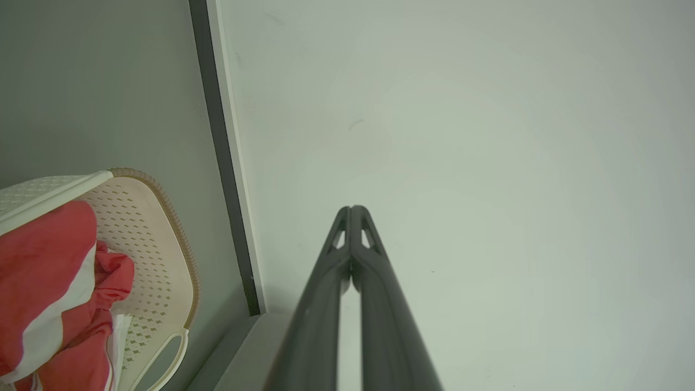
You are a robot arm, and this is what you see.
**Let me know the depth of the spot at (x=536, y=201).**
about 0.538 meters

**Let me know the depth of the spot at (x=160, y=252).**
about 0.413 meters

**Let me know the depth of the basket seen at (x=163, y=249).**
about 0.410 meters

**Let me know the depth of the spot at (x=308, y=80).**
about 0.507 meters

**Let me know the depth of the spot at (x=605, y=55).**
about 0.391 meters

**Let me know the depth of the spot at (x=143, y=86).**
about 0.417 meters

